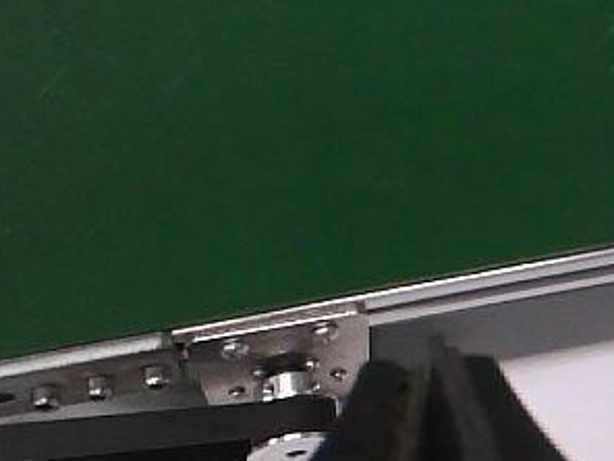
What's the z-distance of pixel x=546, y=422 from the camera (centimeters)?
It's roughly 32.6 centimeters from the lens.
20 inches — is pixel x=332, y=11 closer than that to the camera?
Yes
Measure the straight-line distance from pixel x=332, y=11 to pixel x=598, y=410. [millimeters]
About 154 millimeters, straight-line.
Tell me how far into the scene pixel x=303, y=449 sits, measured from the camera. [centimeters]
The camera is 29.1 centimeters from pixel x=303, y=449.
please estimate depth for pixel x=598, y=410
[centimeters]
The camera is 32.6 centimeters from pixel x=598, y=410.
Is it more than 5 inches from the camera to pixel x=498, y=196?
Yes
